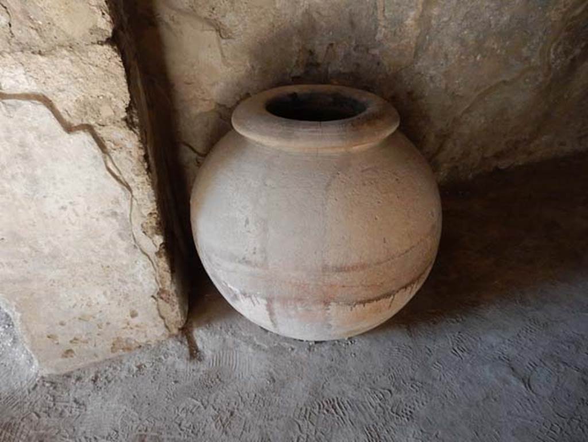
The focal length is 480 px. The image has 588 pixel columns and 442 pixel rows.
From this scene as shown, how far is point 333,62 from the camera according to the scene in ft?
5.24

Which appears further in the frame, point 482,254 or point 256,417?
point 482,254

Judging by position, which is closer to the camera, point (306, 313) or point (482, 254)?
point (306, 313)

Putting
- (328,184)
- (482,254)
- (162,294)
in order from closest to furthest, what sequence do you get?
(328,184) < (162,294) < (482,254)

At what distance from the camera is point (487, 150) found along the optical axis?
2.10 meters

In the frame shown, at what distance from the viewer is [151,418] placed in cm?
130

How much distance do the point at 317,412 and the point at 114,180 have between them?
0.81m

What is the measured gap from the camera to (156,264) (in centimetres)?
137

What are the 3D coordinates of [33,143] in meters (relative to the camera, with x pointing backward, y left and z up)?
(-1.11, 0.60, 0.18)

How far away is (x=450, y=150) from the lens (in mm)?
2002

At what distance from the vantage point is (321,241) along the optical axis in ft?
3.72

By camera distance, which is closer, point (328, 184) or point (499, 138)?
point (328, 184)

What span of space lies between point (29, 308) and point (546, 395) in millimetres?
1440

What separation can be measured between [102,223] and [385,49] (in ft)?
3.46

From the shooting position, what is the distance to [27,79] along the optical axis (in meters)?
1.05

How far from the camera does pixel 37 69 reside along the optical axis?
3.45ft

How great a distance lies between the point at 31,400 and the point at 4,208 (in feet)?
1.88

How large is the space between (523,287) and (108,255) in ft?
4.42

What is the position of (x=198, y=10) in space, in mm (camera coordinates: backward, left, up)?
(-1389, 275, 610)

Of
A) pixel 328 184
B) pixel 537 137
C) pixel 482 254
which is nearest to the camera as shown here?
pixel 328 184

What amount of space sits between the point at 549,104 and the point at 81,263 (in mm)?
1943

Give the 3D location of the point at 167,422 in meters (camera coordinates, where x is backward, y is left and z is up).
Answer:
(-1.29, 0.34, -0.54)

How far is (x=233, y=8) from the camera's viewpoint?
141cm
